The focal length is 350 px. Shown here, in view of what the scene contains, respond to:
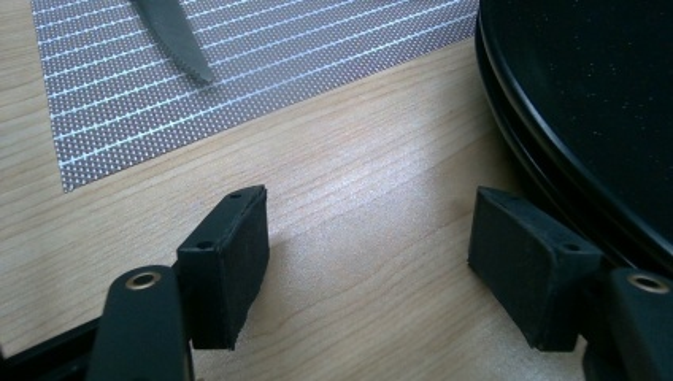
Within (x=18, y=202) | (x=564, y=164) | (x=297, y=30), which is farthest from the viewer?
(x=297, y=30)

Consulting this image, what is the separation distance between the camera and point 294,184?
0.118 meters

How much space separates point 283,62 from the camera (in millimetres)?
149

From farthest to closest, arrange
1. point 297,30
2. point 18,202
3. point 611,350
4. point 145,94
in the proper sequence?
point 297,30, point 145,94, point 18,202, point 611,350

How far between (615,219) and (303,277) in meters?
0.078

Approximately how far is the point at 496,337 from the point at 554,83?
83mm

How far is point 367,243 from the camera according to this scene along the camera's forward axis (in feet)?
0.355

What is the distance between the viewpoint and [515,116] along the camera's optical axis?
9.4cm

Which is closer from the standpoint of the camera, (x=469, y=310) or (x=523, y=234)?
(x=523, y=234)

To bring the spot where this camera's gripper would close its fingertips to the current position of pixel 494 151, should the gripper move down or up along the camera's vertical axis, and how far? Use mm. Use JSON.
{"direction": "up", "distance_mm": 22}

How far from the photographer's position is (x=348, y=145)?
127 millimetres

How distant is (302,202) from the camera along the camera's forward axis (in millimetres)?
115

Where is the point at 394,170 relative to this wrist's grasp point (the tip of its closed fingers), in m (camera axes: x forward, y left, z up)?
(0.008, -0.010, 0.015)

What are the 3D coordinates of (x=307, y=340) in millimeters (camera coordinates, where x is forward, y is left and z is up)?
(94, 8, -41)

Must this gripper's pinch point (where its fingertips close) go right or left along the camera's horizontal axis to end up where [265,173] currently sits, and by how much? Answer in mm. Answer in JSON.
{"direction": "left", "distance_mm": 35}

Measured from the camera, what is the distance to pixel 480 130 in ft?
0.430

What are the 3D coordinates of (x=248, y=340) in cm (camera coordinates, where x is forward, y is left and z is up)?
(9.4, 2.4, -4.1)

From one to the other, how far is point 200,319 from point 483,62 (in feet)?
0.344

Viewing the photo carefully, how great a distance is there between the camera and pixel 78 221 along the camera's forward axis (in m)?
0.111

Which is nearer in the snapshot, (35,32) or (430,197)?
(430,197)

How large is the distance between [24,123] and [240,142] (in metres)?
0.085

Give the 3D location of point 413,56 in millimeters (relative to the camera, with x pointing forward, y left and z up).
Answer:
(152, -33, 60)

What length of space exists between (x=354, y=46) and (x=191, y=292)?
5.04 inches

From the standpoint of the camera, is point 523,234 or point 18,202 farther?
point 18,202

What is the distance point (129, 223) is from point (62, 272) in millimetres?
22

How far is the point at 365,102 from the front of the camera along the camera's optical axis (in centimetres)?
13.8

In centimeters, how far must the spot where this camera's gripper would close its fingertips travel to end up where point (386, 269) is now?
1.9
